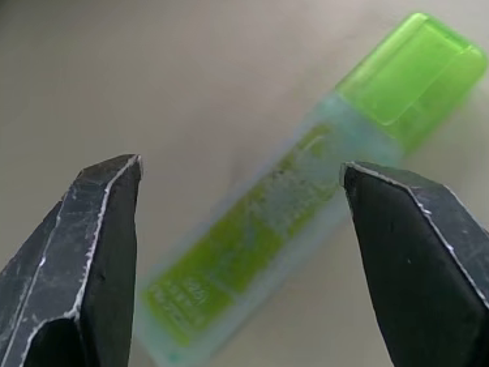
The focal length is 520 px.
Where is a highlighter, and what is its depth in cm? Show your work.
Position in the image: (313, 188)
Endpoints: (147, 348), (458, 35)
Apparent span = √((458 - 147)² + (348 - 35)²) = 441 px
True span ≈ 10.9 cm
Depth = focal length × true span / apparent span = 520 × 10.9 / 441 = 12.9 cm
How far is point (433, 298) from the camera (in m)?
0.067
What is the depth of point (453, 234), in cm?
6.8
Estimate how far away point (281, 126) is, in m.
0.140
